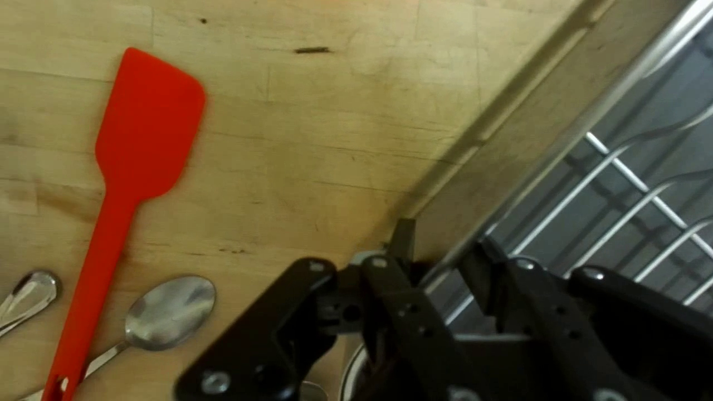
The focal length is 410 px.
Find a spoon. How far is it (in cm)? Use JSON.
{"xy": [167, 315], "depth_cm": 28.0}
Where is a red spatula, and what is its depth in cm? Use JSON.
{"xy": [157, 99], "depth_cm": 25.0}
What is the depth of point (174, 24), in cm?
24.3
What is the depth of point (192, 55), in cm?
24.7
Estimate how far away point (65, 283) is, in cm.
28.0
